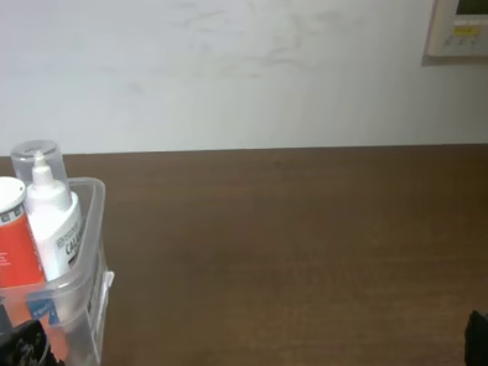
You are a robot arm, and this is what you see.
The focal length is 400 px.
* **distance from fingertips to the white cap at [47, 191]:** 0.211 meters
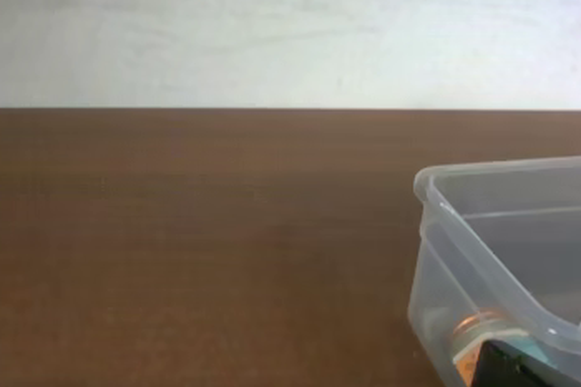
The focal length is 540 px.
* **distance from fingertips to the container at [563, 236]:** 0.323 meters
